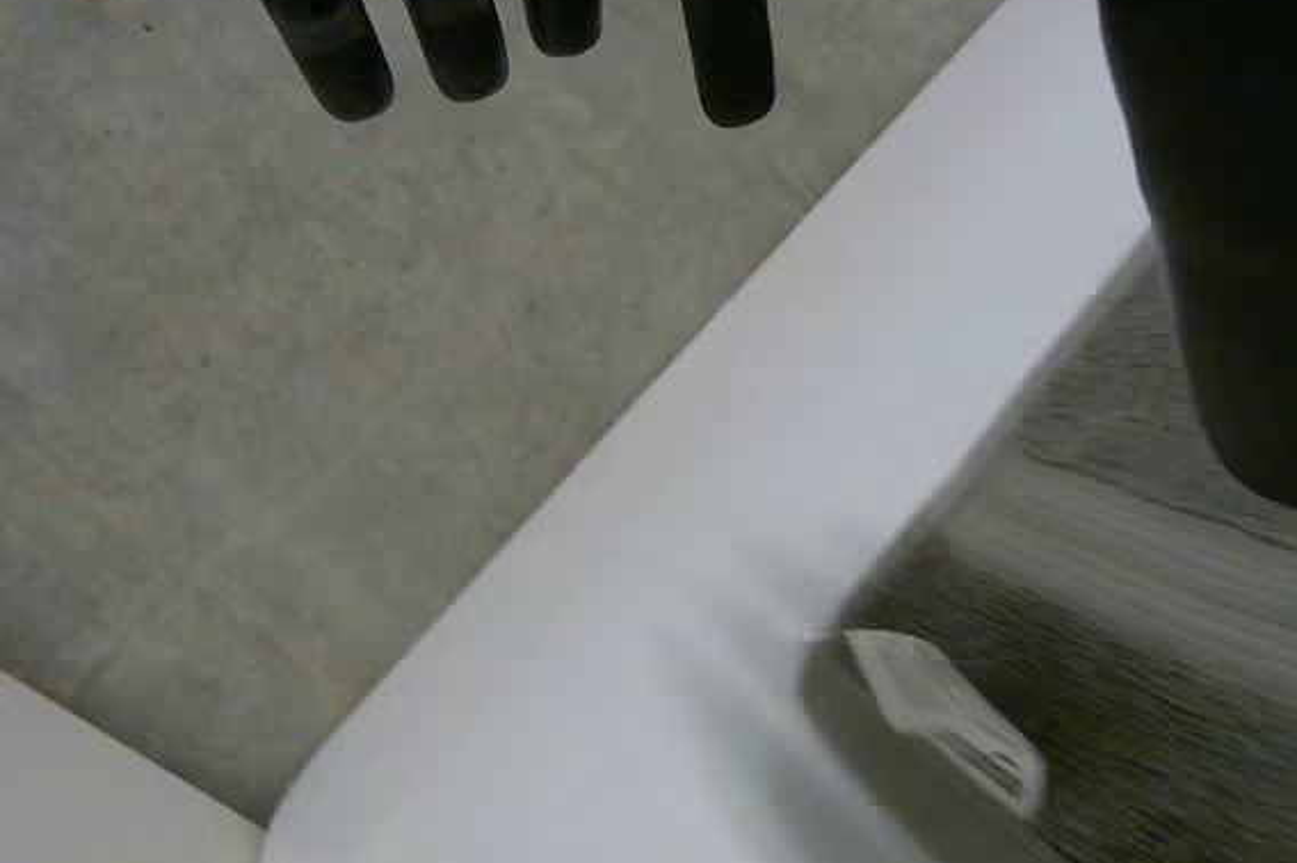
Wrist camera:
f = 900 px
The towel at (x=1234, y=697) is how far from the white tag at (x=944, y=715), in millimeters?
Roughly 76 mm in a straight line.
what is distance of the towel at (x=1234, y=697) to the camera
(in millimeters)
194 mm.
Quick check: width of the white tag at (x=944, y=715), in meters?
Approximately 0.019 m.
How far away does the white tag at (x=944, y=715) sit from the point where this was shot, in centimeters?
It's 24.4 cm away.
